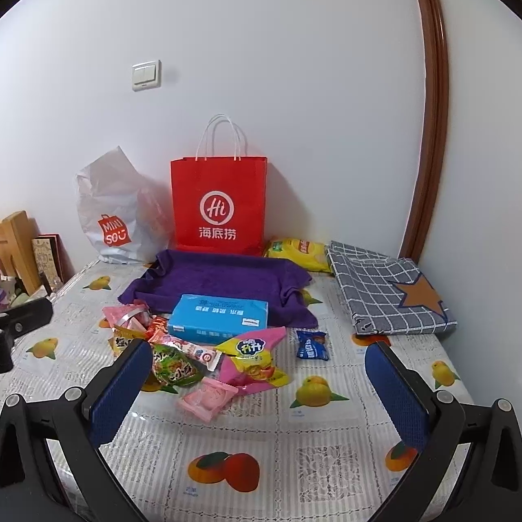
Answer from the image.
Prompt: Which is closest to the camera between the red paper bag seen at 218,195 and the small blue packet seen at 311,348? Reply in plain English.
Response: From the camera's viewpoint, the closer of the red paper bag seen at 218,195 and the small blue packet seen at 311,348 is the small blue packet.

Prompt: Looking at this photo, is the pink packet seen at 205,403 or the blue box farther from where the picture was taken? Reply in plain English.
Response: Of the pair the pink packet seen at 205,403 and the blue box, the one farther out is the blue box.

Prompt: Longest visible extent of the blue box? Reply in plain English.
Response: The physical length of the blue box comes to roughly 15.2 cm.

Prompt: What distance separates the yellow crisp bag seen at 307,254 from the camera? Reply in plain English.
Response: Along the camera's viewing axis, the yellow crisp bag seen at 307,254 is 64.9 cm out.

